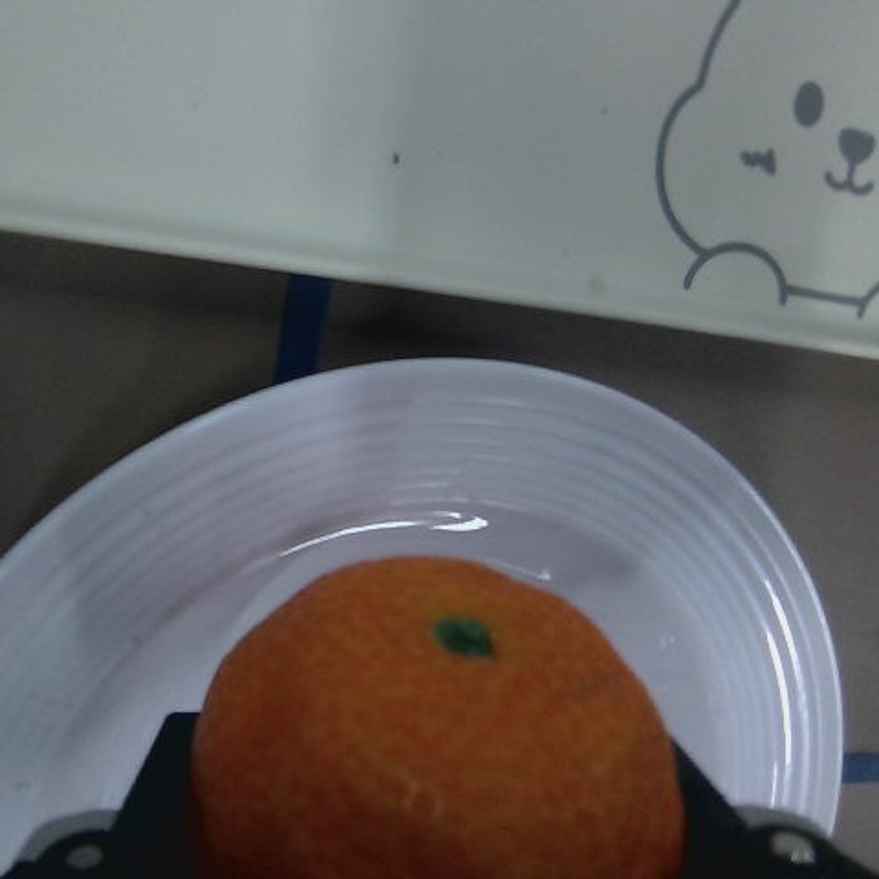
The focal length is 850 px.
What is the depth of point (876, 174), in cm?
21.4
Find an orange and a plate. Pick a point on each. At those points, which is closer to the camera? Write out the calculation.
Orange: pixel (427, 718), depth: about 12.2 cm
Plate: pixel (528, 471), depth: about 17.4 cm
Comparison: 12.2 < 17.4
Closer: orange
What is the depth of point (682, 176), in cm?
19.9
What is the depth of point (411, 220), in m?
0.182
